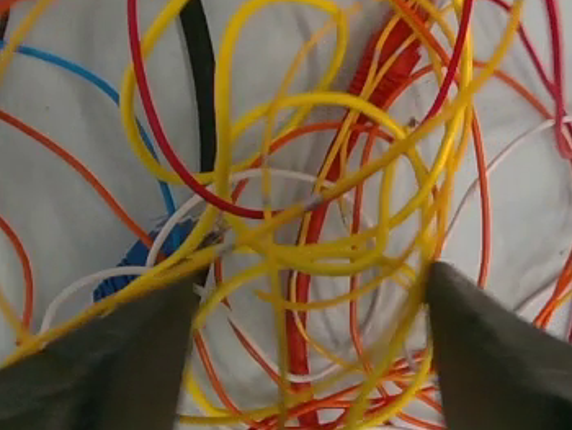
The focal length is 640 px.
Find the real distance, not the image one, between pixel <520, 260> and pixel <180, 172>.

Somewhere around 11.1cm.

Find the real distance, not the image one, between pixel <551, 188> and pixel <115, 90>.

Somewhere around 12.9cm.

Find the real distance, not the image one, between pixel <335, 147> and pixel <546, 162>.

Somewhere around 6.8cm.

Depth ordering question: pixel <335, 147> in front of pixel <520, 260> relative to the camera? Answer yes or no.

Yes.

